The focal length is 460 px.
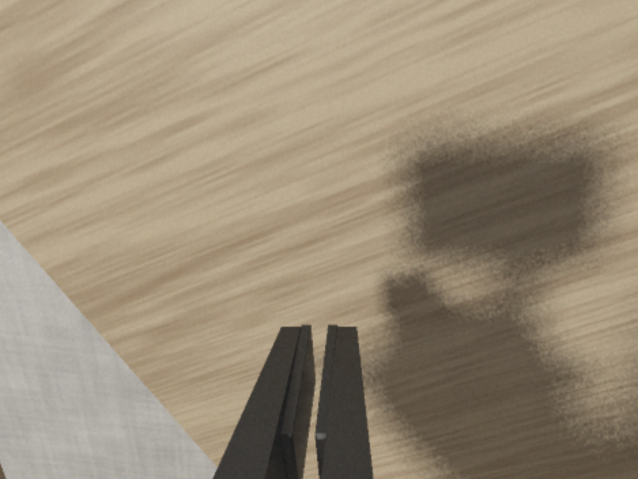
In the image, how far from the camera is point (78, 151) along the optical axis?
0.583 ft

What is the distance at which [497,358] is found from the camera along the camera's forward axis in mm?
201

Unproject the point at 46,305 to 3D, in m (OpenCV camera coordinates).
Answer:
(-0.118, 0.030, 0.212)

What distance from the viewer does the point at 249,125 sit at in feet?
0.546

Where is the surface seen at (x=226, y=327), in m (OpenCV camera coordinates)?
(-0.041, 0.040, 0.207)

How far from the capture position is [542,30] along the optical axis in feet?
0.468

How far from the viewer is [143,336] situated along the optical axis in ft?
0.702

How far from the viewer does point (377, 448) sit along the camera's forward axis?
0.234 m

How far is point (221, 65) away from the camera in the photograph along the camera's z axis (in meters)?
0.159

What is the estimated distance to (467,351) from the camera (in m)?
0.200

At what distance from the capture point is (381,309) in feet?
0.639
